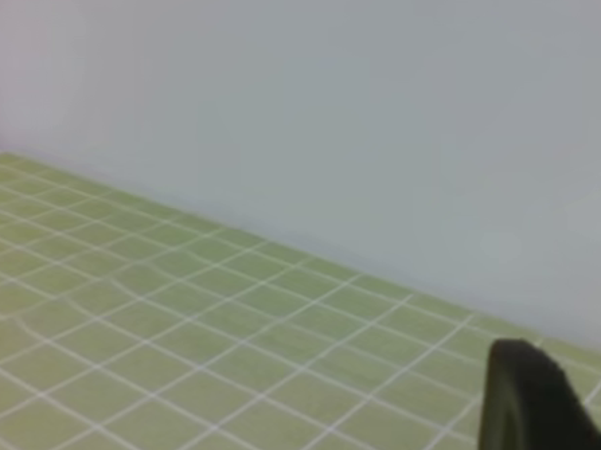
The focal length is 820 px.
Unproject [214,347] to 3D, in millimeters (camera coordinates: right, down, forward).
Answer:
(-54, 77, 512)

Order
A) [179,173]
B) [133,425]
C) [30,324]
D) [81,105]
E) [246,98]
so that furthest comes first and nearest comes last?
[81,105] > [179,173] > [246,98] > [30,324] > [133,425]

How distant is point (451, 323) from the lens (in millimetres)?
565

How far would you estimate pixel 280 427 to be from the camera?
436 mm

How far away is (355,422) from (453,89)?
9.45 inches

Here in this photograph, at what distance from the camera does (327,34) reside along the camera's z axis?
604 millimetres

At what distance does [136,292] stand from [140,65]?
0.25m

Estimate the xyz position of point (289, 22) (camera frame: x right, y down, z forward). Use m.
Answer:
(-0.008, -0.154, 0.621)

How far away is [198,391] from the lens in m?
0.46

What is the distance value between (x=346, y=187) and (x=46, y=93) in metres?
0.36

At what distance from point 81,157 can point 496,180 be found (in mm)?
440

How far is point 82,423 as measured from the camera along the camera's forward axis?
16.91 inches

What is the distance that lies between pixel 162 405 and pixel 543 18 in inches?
12.78

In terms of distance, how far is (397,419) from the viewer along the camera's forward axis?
450 millimetres

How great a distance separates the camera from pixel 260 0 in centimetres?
63.2

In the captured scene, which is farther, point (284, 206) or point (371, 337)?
point (284, 206)

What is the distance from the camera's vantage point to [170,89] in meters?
0.72

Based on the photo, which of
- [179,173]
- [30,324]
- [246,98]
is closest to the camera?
[30,324]

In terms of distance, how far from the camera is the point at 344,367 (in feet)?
1.64

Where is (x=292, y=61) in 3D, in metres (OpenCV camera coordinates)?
(-0.006, -0.126, 0.631)

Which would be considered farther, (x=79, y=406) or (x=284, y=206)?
(x=284, y=206)

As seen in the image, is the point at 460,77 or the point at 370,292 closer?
the point at 460,77

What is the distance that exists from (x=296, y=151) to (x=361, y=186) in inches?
2.51
